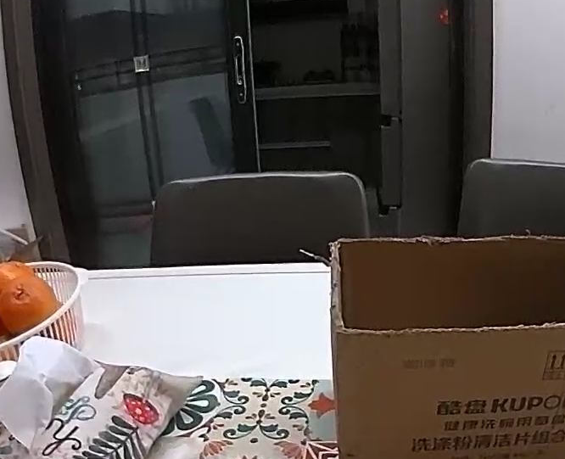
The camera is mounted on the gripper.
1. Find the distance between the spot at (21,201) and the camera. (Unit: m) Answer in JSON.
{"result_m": 1.75}
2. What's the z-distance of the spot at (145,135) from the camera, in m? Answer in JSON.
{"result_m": 1.74}
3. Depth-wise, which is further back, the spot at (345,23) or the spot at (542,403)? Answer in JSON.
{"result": "spot at (345,23)"}
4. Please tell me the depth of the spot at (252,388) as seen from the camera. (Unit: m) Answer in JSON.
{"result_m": 0.50}
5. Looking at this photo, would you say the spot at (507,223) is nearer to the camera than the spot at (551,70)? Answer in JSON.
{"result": true}
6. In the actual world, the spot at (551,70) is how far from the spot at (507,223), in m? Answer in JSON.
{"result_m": 0.78}
